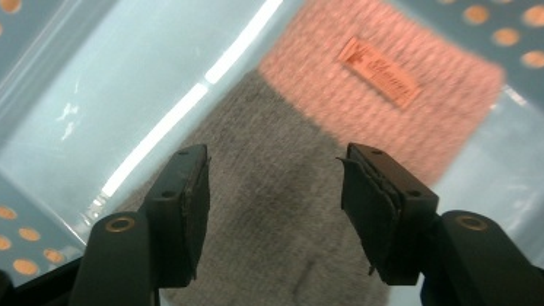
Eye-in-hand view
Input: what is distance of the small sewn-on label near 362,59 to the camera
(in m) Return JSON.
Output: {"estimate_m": 0.152}
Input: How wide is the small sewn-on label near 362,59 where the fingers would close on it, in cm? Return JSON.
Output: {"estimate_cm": 1.4}
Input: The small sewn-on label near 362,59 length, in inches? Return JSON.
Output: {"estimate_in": 1.6}
